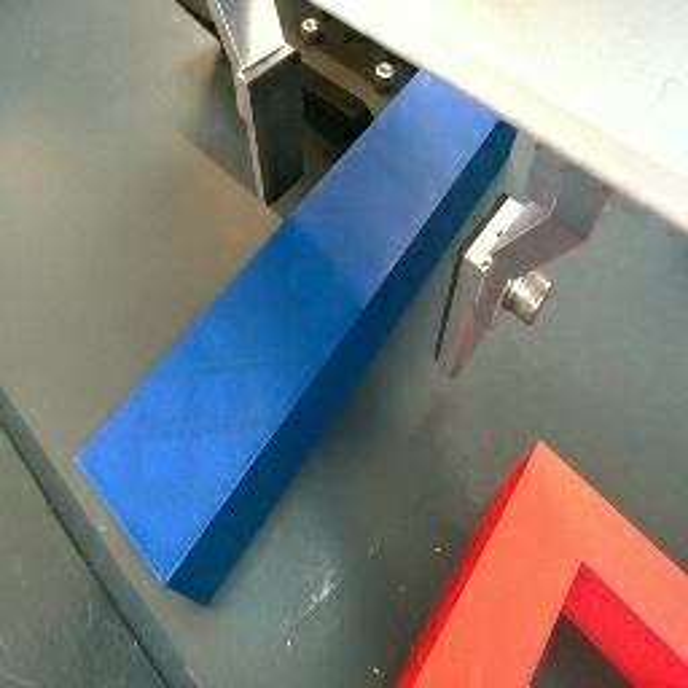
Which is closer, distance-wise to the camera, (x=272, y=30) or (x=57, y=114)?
(x=272, y=30)

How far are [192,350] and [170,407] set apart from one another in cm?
1.4

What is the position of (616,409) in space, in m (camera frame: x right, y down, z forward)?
(0.102, 0.018, 0.152)

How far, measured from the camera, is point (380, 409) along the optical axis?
0.499 feet

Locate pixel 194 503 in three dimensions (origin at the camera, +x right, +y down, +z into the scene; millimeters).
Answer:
(-35, 30, 103)

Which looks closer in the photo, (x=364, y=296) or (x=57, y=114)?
(x=364, y=296)

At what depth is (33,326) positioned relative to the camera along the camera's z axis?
16.6 cm

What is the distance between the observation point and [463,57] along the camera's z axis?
0.208ft

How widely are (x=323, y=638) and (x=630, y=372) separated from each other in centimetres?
13.3

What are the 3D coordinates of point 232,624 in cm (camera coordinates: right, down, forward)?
(-3.1, 6.3, 12.5)

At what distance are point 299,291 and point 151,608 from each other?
86 mm

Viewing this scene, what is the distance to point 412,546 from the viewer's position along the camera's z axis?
13.4cm

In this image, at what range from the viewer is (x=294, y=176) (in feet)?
0.544

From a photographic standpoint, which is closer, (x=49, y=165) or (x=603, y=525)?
(x=603, y=525)

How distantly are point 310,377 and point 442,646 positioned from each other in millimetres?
59

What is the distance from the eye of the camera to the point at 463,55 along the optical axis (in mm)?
63

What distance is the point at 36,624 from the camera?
0.108 m

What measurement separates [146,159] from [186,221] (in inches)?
1.58

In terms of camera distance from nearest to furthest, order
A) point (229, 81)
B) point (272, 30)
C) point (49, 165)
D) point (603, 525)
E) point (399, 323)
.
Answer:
1. point (603, 525)
2. point (272, 30)
3. point (399, 323)
4. point (49, 165)
5. point (229, 81)

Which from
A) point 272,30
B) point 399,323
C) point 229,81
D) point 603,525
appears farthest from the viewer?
point 229,81

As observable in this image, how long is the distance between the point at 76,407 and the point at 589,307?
0.659 feet

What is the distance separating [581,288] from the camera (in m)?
0.172

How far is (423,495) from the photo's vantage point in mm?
140
